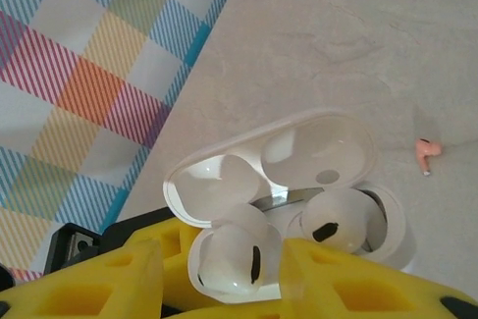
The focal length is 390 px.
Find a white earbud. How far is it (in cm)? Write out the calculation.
Position in the image: (232, 259)
Opposite edges: (229, 293), (236, 205)
Span in pixels = sqrt((236 - 229)^2 + (293 - 205)^2) = 88 px
True span ≈ 2.2 cm
Distance = focal length * true span / span in pixels = 390 * 2.2 / 88 = 9.8 cm
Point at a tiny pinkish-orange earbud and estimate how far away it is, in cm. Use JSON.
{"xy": [426, 147], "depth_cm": 34.4}
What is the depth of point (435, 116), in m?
0.361
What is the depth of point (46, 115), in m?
0.594
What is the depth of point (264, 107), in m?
0.517
